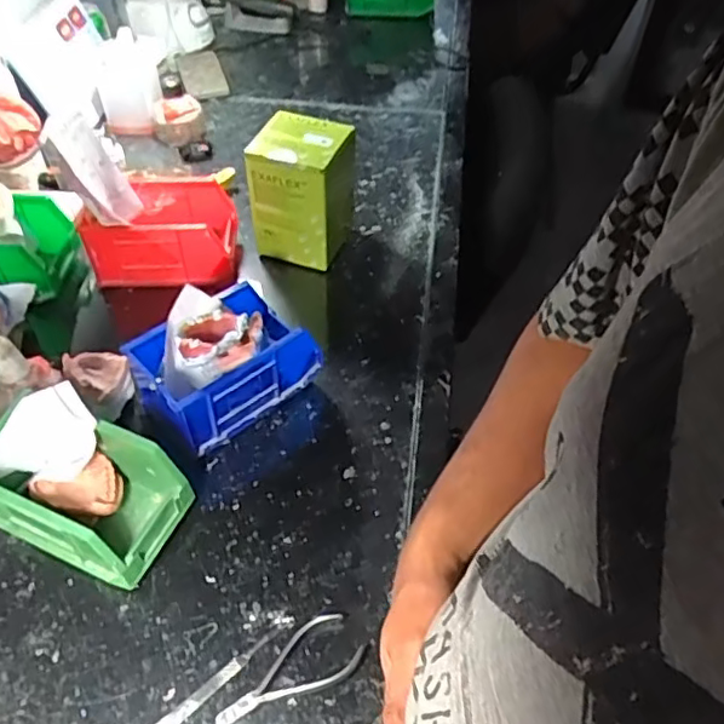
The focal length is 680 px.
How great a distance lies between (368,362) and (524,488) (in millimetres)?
322

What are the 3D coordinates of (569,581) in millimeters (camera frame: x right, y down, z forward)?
(73, 77, 238)

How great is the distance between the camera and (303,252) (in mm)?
806

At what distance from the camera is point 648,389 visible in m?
0.215

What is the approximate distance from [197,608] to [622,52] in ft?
7.210

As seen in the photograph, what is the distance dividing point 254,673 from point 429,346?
386 mm

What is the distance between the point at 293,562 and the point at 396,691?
23.1 centimetres

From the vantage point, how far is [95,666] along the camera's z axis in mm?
517

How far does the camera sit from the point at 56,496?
1.834ft

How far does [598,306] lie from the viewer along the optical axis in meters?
0.413

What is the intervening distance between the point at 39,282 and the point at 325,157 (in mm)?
352

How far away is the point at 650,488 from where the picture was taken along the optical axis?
0.203m

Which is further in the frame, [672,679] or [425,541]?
[425,541]

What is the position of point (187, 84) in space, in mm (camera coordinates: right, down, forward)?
(-258, -407, 1008)

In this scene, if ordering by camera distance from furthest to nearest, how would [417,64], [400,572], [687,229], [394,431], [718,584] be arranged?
[417,64] → [394,431] → [400,572] → [687,229] → [718,584]

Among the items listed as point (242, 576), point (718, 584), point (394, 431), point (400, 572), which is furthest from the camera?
point (394, 431)

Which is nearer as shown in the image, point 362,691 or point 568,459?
point 568,459

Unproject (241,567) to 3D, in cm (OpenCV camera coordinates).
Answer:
(-10.5, 17.9, 57.7)

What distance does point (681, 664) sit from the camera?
0.183 meters

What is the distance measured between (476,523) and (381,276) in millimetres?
442

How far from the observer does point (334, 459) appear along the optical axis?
65.3 centimetres

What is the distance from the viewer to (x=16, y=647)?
1.720ft

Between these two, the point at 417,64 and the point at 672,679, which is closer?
the point at 672,679
